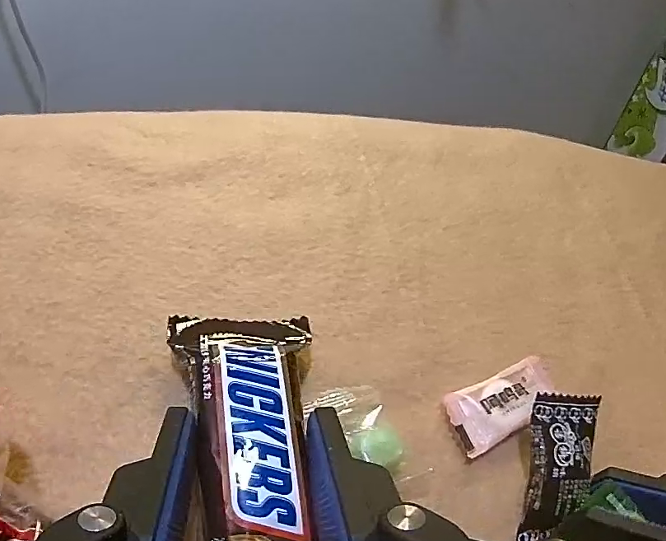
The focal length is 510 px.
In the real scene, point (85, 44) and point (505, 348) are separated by 0.58 meters, point to point.
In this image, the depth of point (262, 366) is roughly 0.12 meters.
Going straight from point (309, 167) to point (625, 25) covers 0.77 meters.
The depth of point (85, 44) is 0.52 meters.
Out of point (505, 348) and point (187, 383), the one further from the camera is point (505, 348).
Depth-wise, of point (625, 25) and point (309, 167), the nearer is point (309, 167).
